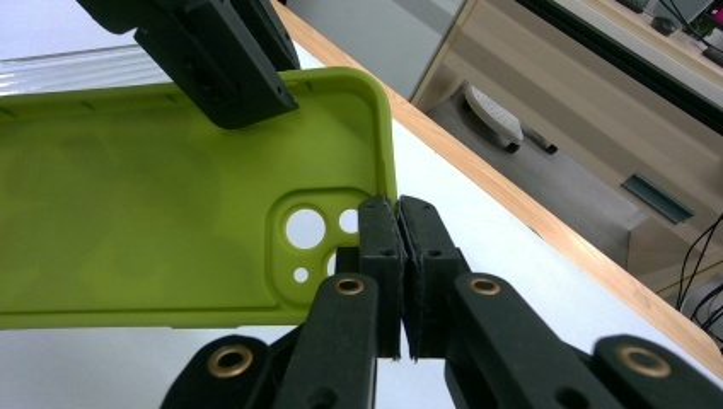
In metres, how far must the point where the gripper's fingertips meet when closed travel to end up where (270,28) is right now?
0.071

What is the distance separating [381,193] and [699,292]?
170.5 centimetres

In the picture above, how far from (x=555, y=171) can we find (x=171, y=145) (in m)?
2.121

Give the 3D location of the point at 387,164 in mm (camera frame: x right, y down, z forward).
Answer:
(7, -10, 96)

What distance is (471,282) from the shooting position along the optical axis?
6.5 cm

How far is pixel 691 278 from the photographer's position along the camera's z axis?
126.0 cm

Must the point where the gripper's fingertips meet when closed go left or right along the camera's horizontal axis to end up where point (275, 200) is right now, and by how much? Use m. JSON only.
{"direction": "left", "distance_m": 0.033}

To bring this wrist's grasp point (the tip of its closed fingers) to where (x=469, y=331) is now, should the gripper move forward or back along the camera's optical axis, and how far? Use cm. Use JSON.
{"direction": "back", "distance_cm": 5.4}

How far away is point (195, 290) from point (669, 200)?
1552 mm

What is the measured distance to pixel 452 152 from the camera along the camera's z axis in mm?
490

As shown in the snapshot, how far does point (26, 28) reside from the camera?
316 millimetres

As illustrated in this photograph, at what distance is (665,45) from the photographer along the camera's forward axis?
1063mm

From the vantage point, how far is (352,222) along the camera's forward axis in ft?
0.349

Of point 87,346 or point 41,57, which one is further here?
point 41,57

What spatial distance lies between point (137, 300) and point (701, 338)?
0.582 metres

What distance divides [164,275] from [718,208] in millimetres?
1583

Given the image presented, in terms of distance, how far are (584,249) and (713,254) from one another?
46.01 inches

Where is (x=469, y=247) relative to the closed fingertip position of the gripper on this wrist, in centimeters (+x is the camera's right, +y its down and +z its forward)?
(9.4, 3.5, 23.7)

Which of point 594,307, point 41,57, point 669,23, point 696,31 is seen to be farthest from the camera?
point 696,31

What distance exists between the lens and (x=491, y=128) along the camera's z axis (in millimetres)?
1837

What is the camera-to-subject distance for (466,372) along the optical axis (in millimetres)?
66

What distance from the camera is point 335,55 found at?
21.19 inches

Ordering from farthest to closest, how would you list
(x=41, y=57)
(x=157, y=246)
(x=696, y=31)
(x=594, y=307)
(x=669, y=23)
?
(x=696, y=31) > (x=669, y=23) > (x=594, y=307) > (x=41, y=57) > (x=157, y=246)

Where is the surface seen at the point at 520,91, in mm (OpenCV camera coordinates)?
(579, -408, 1335)

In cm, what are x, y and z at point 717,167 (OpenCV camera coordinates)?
(108.1, -11.0, 111.8)

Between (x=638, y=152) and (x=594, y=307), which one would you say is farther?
(x=638, y=152)

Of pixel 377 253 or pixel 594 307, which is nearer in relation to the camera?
pixel 377 253
